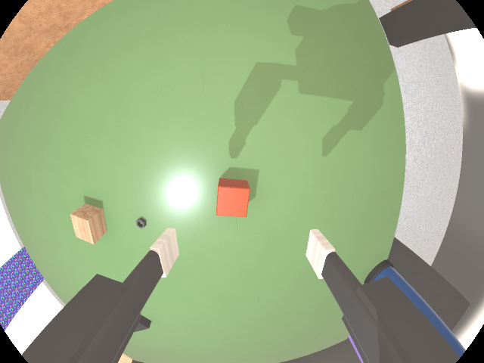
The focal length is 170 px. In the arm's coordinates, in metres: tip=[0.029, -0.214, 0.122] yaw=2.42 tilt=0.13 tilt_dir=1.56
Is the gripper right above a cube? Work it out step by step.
Cube: pixel (232, 197)
Where the gripper would land: (236, 198)
Offset right in the picture ≈ -0.004 m
Offset up in the picture ≈ 0.000 m
Picture right, in the arm's axes = (cos(yaw), sin(yaw)) = (cos(2.42), sin(2.42)) = (-0.751, 0.661)
Picture up, in the arm's axes = (-sin(yaw), cos(yaw)) = (-0.661, -0.751)
Move = offset right * picture right + offset up * picture up = -0.004 * (-0.751, 0.661) + 0.000 * (-0.661, -0.751) = (0.003, -0.003) m
Target = tip + move = (0.029, -0.214) + (0.003, -0.003) = (0.032, -0.217) m
Length of the move = sqrt(0.003^2 + (-0.003)^2) = 0.004 m
Lined up (within 0.02 m)? 0.004 < 0.02, so yes
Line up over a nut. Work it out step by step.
Nut: pixel (139, 224)
Where the gripper would land: (236, 198)
Offset right in the picture ≈ -0.136 m
Offset up in the picture ≈ -0.051 m
Picture right, in the arm's axes = (cos(yaw), sin(yaw)) = (cos(2.42), sin(2.42)) = (-0.751, 0.661)
Picture up, in the arm's axes = (-sin(yaw), cos(yaw)) = (-0.661, -0.751)
Move = offset right * picture right + offset up * picture up = -0.136 * (-0.751, 0.661) + (-0.051) * (-0.661, -0.751) = (0.136, -0.052) m
Target = tip + move = (0.029, -0.214) + (0.136, -0.052) = (0.165, -0.266) m
Length of the move = sqrt(0.136^2 + (-0.052)^2) = 0.146 m
Already lined up (within 0.02 m)? 0.146 >= 0.02, so no
